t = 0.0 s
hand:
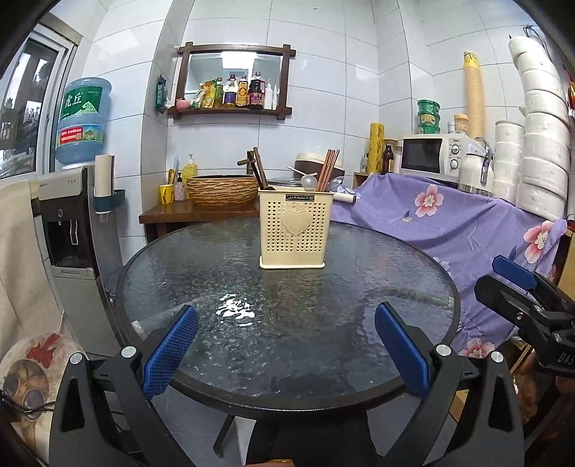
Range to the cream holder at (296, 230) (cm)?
42.0 cm
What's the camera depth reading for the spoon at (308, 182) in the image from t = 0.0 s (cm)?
46.3 cm
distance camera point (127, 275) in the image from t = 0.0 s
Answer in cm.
35.8 cm
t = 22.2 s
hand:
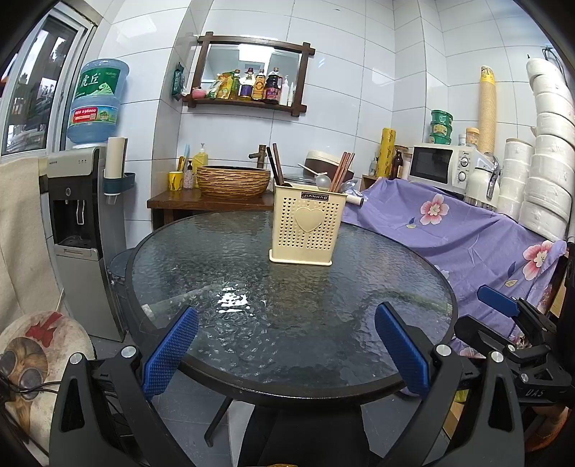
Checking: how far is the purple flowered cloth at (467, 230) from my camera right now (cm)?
63.9 cm
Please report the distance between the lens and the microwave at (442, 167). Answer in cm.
88.5 cm
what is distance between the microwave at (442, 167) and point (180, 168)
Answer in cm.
148.0 cm
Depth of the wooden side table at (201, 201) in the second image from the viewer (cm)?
91.5 cm
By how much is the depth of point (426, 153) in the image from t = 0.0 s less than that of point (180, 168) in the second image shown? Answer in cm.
24.8 cm
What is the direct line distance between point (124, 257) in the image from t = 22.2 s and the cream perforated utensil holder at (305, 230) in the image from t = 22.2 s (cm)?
90.2 cm
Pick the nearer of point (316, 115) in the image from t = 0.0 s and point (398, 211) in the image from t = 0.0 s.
Point (398, 211) in the image from t = 0.0 s
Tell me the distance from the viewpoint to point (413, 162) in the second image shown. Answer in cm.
110.7 cm
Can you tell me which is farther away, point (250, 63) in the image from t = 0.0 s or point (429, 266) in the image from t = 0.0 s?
Point (250, 63) in the image from t = 0.0 s
